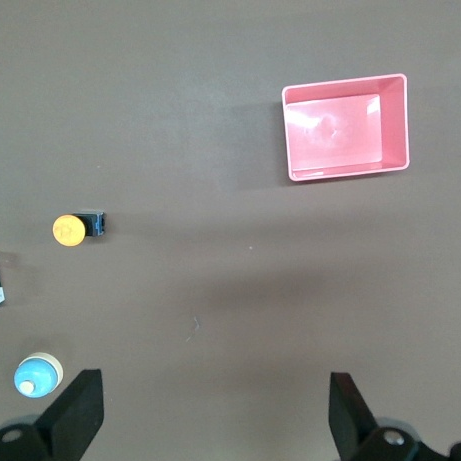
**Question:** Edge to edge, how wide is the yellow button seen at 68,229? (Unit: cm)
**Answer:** around 3.8 centimeters

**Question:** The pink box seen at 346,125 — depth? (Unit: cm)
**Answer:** around 52.2 centimeters

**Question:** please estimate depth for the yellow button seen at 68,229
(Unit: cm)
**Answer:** around 47.0 centimeters

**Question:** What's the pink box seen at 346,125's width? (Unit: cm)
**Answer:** around 15.0 centimeters

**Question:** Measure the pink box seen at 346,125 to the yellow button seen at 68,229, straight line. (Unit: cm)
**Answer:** around 38.4 centimeters

